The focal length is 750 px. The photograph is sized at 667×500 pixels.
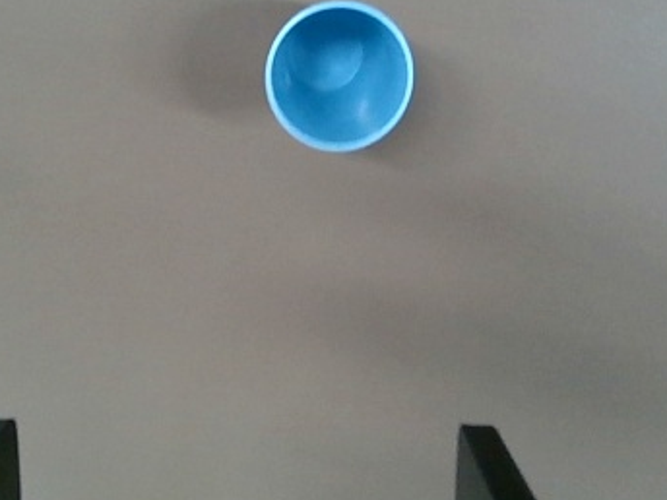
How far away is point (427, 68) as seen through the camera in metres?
0.489

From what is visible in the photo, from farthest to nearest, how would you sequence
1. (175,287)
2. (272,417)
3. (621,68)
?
(272,417) → (175,287) → (621,68)

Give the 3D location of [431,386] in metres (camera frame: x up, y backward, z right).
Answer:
(-0.100, -0.575, 0.072)

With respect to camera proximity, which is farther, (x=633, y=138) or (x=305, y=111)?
(x=633, y=138)

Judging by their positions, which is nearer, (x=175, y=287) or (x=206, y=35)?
(x=206, y=35)

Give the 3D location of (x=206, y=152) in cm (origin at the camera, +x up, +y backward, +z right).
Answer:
(6.7, -50.2, -8.6)

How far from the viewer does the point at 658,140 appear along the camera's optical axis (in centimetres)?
51.3

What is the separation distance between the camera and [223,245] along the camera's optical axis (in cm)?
52.7

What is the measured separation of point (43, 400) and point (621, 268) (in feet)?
1.422

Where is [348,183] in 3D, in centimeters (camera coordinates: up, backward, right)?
(4.6, -51.5, 0.9)

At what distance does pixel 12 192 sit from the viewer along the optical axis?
0.505m

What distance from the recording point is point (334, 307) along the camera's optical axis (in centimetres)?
54.8

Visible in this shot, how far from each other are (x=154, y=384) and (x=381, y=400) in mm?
169

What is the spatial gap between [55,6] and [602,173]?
38.2cm

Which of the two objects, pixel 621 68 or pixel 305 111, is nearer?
pixel 305 111

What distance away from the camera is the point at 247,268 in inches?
21.02

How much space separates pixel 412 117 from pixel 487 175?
0.067 m

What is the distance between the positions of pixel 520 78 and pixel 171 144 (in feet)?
0.777

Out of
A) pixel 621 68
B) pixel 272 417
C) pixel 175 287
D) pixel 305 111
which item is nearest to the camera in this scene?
pixel 305 111

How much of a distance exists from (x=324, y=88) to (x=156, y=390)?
0.258 m

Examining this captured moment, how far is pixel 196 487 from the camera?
599 mm

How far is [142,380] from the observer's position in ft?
1.847

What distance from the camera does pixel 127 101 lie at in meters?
0.486
